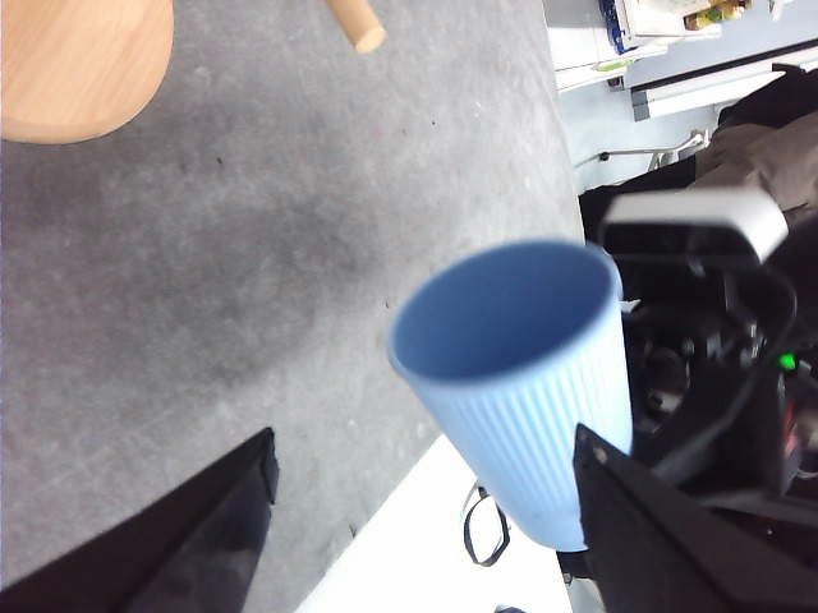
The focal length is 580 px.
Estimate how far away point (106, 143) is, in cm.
27.2
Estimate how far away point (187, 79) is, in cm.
31.1
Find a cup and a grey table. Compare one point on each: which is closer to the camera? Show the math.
Cup: pixel (518, 383), depth ≈ 15.0 cm
Grey table: pixel (254, 256), depth ≈ 34.0 cm
Compare the depths: 15.0 < 34.0
Closer: cup
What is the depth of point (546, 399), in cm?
15.3
